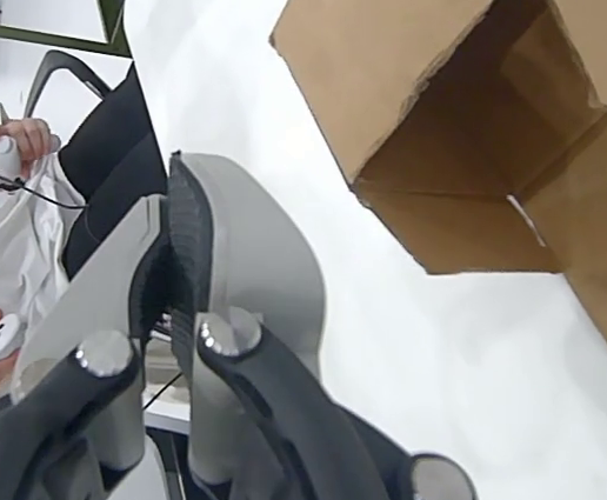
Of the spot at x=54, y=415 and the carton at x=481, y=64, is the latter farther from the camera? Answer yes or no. Yes
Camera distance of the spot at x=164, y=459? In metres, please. About 0.666 m
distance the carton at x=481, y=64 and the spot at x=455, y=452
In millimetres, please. About 166 mm
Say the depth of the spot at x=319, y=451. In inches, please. About 2.9 in
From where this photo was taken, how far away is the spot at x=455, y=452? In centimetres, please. About 26.7 cm
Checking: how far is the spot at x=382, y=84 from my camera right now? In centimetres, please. About 17.7 cm
